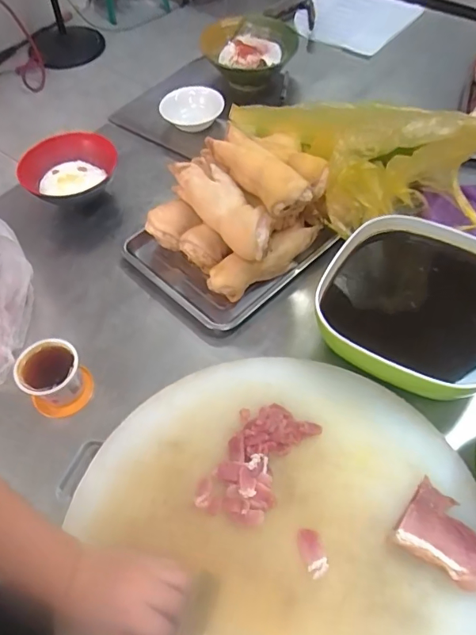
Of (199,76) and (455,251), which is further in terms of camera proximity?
(199,76)

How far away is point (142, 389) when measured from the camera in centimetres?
66.6

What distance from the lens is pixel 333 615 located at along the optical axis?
44.9 cm

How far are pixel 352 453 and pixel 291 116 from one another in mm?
617

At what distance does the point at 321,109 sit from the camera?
811 millimetres

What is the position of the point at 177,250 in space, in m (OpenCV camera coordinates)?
(-0.097, -0.107, 0.781)

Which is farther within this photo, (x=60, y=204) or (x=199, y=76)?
(x=199, y=76)

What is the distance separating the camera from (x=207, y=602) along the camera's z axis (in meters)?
0.435

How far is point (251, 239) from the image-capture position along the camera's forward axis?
67.7 cm

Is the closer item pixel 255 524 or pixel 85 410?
pixel 255 524

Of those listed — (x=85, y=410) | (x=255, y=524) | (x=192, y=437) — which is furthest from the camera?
(x=85, y=410)

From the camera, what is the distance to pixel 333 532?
497mm

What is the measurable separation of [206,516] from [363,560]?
175mm

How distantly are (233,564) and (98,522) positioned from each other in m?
0.158

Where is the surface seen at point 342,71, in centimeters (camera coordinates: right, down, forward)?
(24.1, -56.3, 114.5)

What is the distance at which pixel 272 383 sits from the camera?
0.604 meters

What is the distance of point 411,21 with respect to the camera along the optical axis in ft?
4.032

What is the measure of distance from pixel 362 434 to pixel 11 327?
0.495 m

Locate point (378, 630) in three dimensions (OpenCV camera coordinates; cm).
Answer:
(13.7, 30.5, 43.8)

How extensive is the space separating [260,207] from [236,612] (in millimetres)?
506

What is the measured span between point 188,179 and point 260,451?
0.425 meters

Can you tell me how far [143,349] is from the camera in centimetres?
70.2

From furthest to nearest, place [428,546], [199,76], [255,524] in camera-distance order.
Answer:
[199,76] > [255,524] > [428,546]
